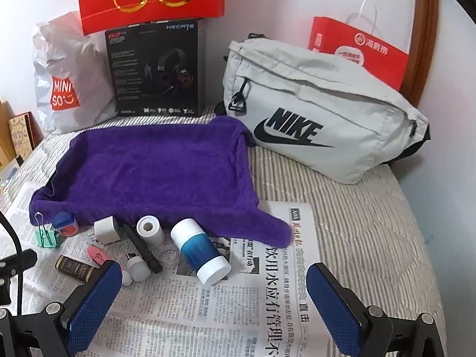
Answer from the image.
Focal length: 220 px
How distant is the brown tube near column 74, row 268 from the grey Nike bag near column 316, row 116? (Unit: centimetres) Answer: ~41.4 centimetres
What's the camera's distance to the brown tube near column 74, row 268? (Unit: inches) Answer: About 8.9 inches.
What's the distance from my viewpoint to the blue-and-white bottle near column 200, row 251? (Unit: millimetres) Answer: Depth: 226 millimetres.
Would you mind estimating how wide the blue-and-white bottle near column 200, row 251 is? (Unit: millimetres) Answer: About 36 millimetres.
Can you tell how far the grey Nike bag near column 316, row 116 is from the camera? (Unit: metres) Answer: I'd estimate 0.305 metres.
